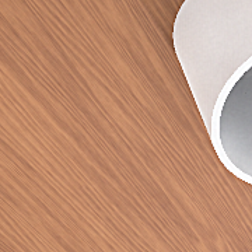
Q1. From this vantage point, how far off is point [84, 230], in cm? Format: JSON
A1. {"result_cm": 32.3}

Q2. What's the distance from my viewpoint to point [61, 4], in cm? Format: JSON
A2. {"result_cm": 22.2}

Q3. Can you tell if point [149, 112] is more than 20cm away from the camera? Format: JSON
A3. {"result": true}

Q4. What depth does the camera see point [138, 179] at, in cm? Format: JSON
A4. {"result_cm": 29.7}

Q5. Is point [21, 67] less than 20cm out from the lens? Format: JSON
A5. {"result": false}

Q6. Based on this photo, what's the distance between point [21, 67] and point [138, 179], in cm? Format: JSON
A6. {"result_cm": 11.9}

